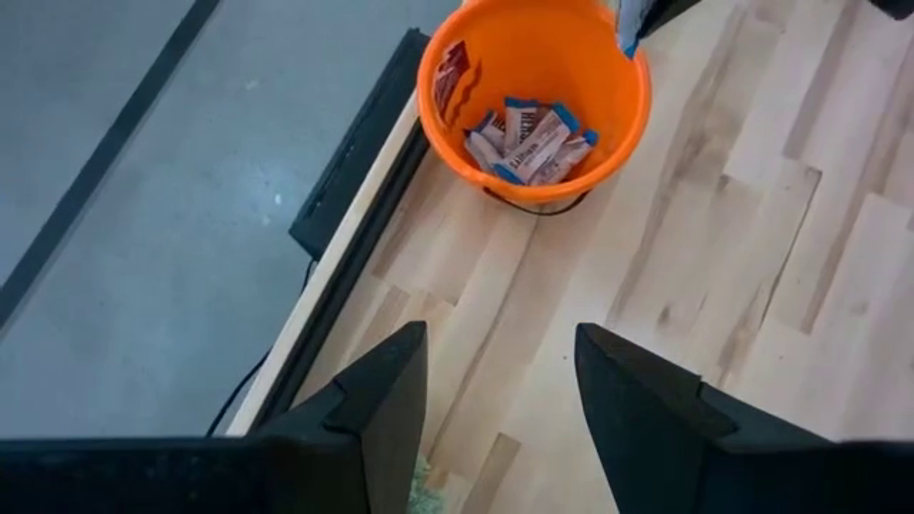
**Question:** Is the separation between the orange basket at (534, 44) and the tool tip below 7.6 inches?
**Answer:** No

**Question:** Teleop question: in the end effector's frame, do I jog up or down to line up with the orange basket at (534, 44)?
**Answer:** Up

